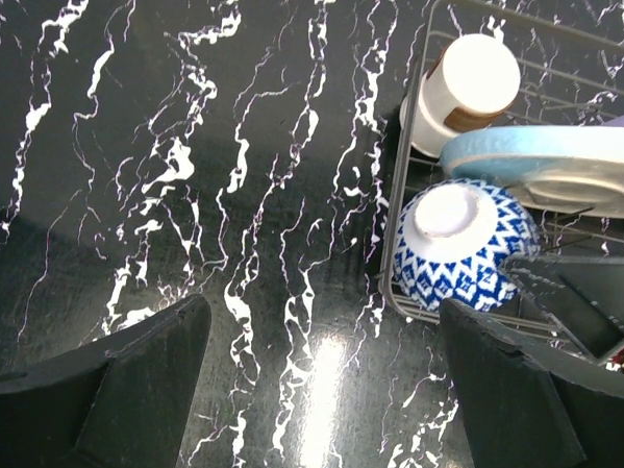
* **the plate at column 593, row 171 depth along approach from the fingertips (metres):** 0.12
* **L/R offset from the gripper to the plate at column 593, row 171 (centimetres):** right by 17
